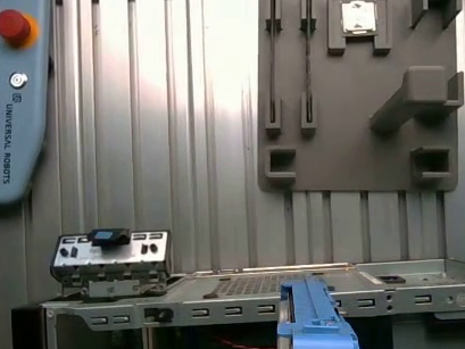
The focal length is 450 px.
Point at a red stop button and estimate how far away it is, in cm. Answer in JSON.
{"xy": [13, 26], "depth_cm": 42.9}
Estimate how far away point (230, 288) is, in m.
0.35
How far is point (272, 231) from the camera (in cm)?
47.1
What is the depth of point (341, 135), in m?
0.47
